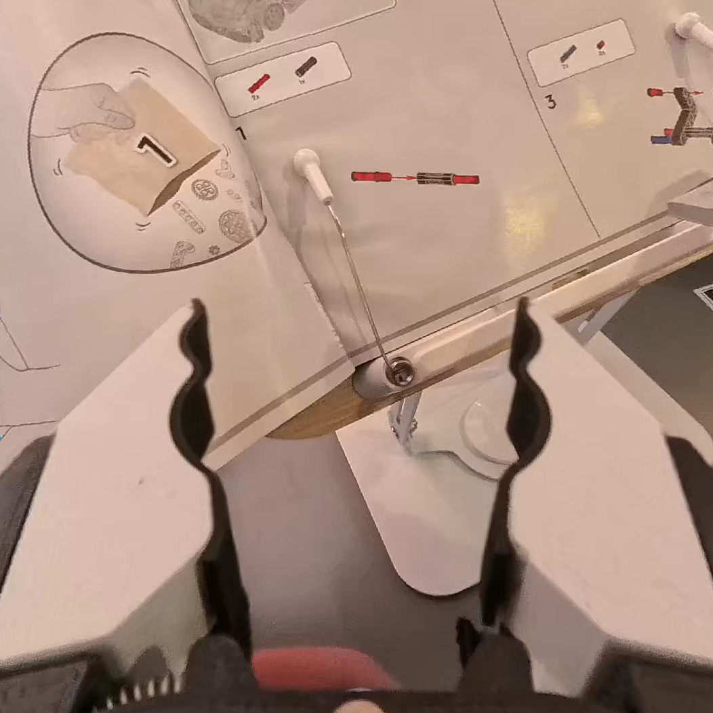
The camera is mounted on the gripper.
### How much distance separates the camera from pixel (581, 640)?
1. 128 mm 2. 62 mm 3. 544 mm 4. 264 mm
2. 62 mm

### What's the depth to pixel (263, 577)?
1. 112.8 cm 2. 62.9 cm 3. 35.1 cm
3. 35.1 cm

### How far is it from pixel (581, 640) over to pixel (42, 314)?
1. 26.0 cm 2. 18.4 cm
2. 18.4 cm

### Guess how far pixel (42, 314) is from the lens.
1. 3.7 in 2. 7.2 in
2. 7.2 in

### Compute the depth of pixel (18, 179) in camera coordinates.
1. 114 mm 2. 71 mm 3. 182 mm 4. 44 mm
3. 182 mm

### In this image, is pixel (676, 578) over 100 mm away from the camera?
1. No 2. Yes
1. No

